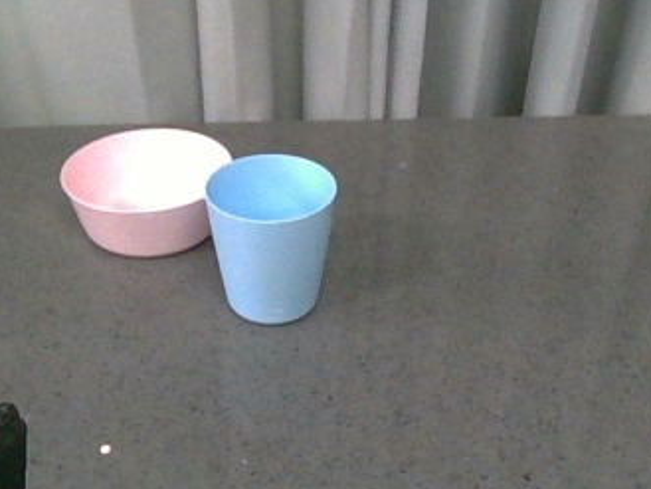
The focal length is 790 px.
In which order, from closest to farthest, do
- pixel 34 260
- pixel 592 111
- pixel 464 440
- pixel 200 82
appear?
1. pixel 464 440
2. pixel 34 260
3. pixel 200 82
4. pixel 592 111

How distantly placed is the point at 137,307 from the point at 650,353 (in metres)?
0.310

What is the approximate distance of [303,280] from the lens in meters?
0.467

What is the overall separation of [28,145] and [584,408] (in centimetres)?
50.4

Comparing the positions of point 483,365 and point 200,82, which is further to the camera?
point 200,82

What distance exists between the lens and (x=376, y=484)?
383mm

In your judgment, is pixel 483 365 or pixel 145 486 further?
pixel 483 365

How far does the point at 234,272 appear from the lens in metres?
0.461

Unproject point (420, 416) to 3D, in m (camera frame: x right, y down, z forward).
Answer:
(0.050, 0.091, 0.421)

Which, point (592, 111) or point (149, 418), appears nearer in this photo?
point (149, 418)

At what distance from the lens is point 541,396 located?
43.7 centimetres

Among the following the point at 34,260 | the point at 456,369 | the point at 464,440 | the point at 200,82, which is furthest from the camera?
the point at 200,82

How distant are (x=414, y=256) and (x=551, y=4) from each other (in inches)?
11.48

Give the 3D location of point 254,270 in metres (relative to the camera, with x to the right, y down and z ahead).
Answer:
(-0.041, 0.015, 0.452)

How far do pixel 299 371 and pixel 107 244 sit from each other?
6.90 inches

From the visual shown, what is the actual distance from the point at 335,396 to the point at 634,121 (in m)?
0.463

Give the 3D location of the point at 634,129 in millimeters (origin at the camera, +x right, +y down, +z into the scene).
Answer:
(279, -104, 727)

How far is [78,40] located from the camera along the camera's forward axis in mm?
680

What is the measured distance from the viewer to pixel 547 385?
444 millimetres

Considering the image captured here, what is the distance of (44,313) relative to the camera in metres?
0.484

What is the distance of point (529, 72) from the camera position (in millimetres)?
742

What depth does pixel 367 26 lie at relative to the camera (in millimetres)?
670

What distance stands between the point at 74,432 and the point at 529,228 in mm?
349
